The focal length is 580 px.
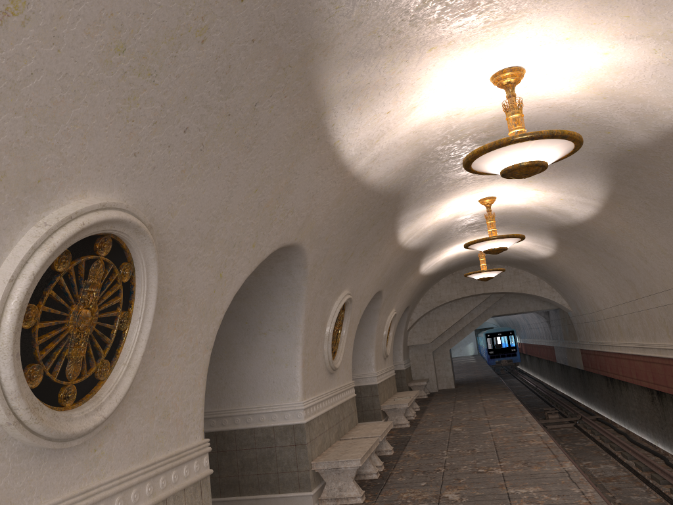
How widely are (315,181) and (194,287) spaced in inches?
65.5

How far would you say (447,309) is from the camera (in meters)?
20.0

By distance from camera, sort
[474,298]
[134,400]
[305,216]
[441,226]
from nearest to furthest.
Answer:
[134,400] → [305,216] → [441,226] → [474,298]

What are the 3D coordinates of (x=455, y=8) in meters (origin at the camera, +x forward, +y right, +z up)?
(3.96, 0.81, 1.66)

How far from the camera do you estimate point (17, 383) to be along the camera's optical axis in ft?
7.99

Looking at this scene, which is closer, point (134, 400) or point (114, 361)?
point (114, 361)

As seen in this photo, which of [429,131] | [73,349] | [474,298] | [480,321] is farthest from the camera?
[480,321]

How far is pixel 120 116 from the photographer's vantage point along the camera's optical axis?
107 inches

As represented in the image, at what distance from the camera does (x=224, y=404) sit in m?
7.22

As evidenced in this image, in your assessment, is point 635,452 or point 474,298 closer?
point 635,452

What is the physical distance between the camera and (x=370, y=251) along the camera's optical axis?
880cm

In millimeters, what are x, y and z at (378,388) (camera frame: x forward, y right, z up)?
(12877, 937, -3013)

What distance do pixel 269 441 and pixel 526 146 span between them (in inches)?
179

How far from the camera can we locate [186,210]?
11.9 ft

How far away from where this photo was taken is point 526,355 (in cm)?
3763

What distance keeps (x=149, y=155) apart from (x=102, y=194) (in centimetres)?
34

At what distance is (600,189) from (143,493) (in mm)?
7339

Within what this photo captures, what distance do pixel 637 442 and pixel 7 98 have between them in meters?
14.1

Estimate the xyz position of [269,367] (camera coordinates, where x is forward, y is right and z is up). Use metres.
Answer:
(7.14, -0.82, -1.41)

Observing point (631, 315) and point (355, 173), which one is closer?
point (355, 173)

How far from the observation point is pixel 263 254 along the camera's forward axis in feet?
16.7

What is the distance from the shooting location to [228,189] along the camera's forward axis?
3.98 m

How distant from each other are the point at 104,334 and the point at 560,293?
17.0 metres
